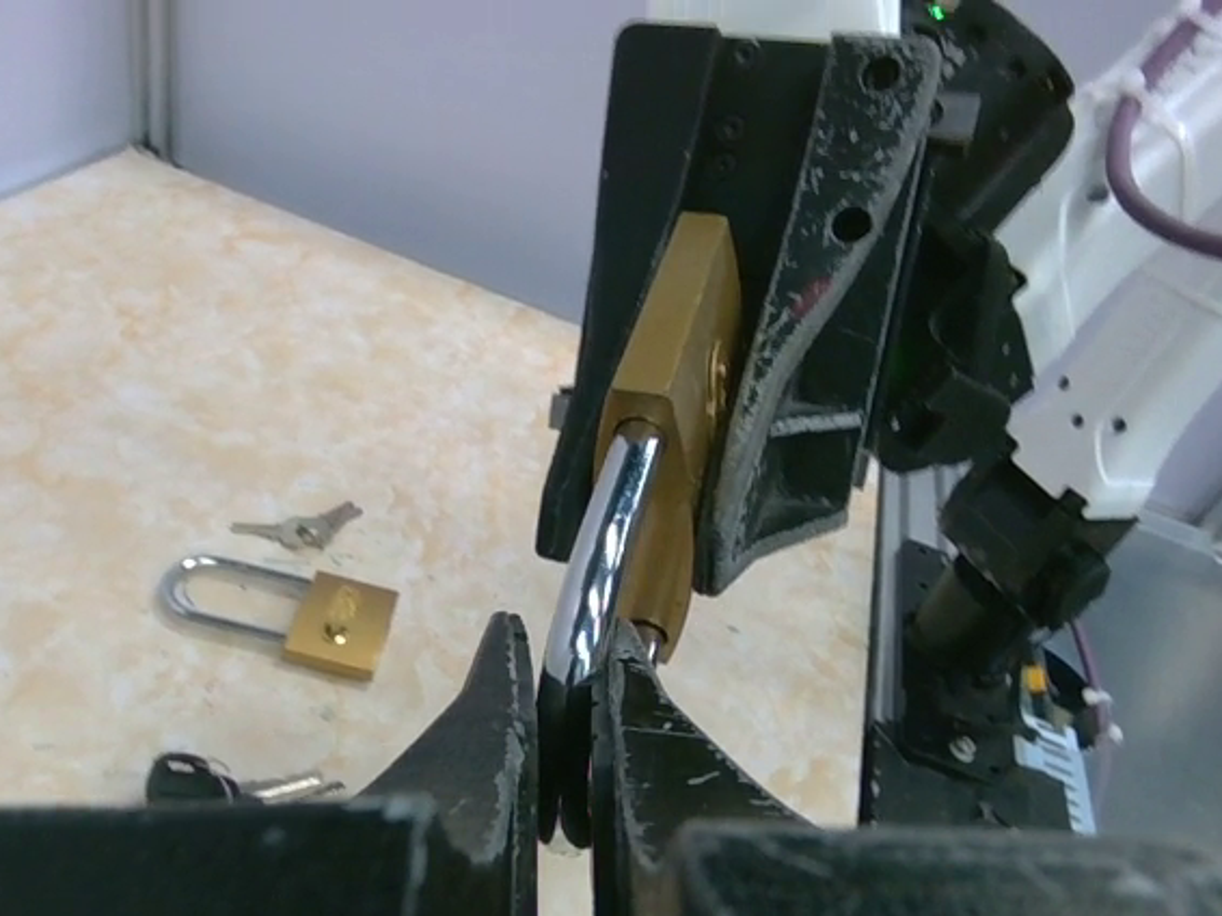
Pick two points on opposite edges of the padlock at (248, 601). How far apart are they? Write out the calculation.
Actual span ≈ 11.8 cm
Endpoints: (162, 579), (385, 637)
Apparent span = √((385 − 162)² + (637 − 579)²) = 230 px
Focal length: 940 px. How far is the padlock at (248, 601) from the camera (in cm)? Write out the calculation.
Distance from the camera = focal length × actual span ÷ apparent span = 940 × 11.8 ÷ 230 = 48.2 cm
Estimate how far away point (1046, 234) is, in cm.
31.1
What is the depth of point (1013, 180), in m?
0.284
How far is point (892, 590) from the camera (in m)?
0.620
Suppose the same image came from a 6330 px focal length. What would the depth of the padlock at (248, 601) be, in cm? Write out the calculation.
Distance from the camera = focal length × actual span ÷ apparent span = 6330 × 11.8 ÷ 230 = 324.8 cm
